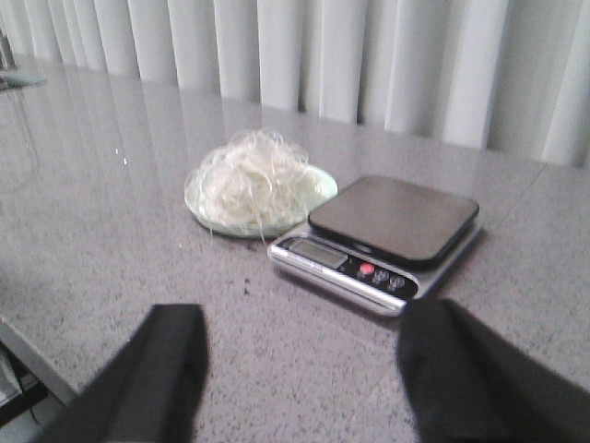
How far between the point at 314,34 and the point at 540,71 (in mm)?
407

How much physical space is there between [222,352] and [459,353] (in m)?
0.29

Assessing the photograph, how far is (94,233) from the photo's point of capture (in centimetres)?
51.6

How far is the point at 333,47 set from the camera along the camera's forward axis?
837mm

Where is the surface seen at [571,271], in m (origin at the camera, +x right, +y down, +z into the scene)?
(0.268, 0.059, 0.441)

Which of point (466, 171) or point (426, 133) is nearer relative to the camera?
point (466, 171)

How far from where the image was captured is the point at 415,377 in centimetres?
9.6

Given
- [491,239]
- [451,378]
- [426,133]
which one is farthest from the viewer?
[426,133]

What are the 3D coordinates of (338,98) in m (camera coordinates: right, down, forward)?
(0.090, -0.217, 0.876)

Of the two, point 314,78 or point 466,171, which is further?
point 314,78

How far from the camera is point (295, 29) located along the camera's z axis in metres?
0.90

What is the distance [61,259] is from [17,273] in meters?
0.04

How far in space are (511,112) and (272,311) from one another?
21.68 inches

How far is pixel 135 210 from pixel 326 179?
0.797 ft

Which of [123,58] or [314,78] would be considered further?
[123,58]

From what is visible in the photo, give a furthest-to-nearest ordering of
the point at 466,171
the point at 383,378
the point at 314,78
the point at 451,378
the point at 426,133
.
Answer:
the point at 314,78 → the point at 426,133 → the point at 466,171 → the point at 383,378 → the point at 451,378

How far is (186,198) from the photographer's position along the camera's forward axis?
0.54 metres

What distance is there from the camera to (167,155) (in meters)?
0.73

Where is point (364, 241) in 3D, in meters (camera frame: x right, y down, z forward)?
(0.068, 0.029, 0.426)

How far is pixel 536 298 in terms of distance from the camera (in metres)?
0.41

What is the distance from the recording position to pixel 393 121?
0.82 meters

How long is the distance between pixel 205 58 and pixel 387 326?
0.91m

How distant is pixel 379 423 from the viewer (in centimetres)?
29.6
